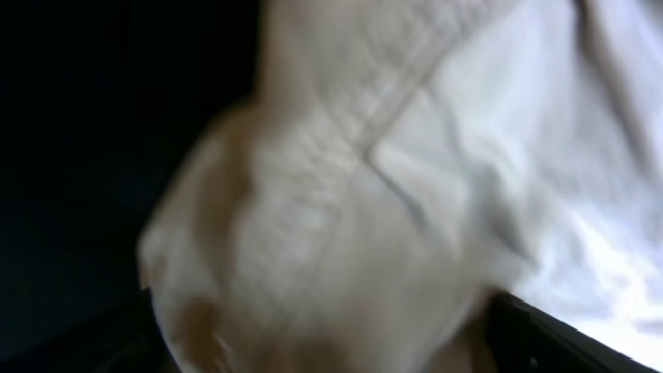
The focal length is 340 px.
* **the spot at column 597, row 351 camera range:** 6 cm
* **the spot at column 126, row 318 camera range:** 8 cm
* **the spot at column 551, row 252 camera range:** 11 cm
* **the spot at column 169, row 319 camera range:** 9 cm
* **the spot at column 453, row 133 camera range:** 10 cm
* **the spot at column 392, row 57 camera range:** 10 cm
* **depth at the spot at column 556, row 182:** 11 cm
